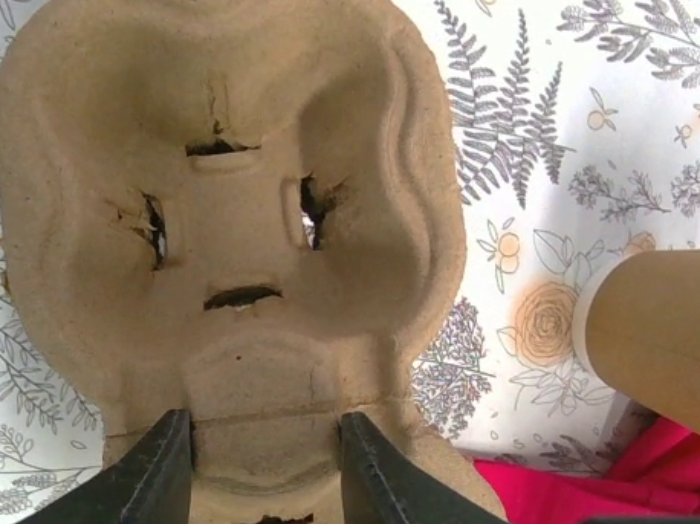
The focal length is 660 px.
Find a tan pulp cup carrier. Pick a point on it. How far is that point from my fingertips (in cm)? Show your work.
Where the fingertips would meet: at (271, 416), depth ≈ 14.9 cm
Tan pulp cup carrier: at (217, 93), depth ≈ 16.3 cm
Ahead = object depth - fingertip depth = 16.3 - 14.9 = 1.4 cm
Right of the fingertips ≈ -1.4 cm
Down from the fingertips ≈ -7.8 cm
Total distance = √(ahead² + right² + down²) = √(1.4² + (-1.4)² + (-7.8)²) = 8.0 cm
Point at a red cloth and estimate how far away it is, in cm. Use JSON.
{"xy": [676, 475], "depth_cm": 30.0}
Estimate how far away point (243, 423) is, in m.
0.148
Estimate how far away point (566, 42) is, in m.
0.272
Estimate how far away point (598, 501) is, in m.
0.288
